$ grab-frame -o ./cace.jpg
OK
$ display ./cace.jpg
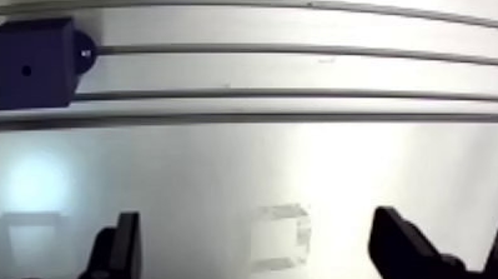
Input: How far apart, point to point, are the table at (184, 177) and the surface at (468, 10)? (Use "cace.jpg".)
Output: 40.9 cm.
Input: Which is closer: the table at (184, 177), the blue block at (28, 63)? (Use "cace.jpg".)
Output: The blue block.
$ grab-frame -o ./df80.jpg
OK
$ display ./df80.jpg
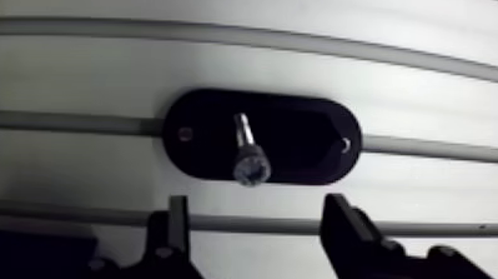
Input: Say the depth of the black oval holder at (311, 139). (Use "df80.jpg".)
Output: 24.7 cm.
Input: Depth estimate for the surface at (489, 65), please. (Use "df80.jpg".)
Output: 27.3 cm.
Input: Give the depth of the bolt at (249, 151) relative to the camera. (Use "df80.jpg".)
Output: 20.1 cm.
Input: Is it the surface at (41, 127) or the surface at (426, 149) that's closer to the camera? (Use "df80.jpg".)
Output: The surface at (41, 127).
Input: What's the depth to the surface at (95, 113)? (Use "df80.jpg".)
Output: 23.5 cm.
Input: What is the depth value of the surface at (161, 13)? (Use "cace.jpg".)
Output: 47.3 cm.
